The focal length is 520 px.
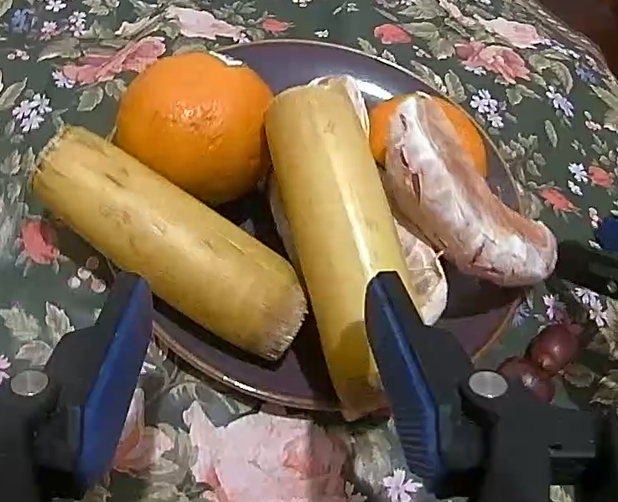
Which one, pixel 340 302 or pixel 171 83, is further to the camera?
pixel 171 83

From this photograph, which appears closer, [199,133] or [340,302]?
[340,302]

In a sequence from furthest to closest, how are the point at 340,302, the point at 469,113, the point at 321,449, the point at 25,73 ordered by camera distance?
1. the point at 469,113
2. the point at 25,73
3. the point at 321,449
4. the point at 340,302

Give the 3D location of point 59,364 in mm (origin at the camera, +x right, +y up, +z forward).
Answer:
(-43, -22, 82)

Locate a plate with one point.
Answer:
[503, 185]

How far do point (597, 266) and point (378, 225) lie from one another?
11.2 centimetres

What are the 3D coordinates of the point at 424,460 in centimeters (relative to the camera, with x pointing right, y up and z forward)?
(1.9, -3.4, 7.8)

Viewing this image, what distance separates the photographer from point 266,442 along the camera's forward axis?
0.569 feet

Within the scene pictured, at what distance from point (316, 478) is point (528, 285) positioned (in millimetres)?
110

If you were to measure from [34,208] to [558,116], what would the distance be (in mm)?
313

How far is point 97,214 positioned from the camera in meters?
0.159

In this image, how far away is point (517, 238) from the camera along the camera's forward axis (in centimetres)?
19.0

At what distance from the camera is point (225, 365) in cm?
17.1

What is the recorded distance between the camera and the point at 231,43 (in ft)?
0.989

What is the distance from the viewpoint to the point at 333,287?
6.14 inches

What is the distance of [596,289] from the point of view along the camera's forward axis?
201 millimetres

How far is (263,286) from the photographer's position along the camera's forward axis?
16.3 cm

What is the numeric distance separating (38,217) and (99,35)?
17.5 centimetres
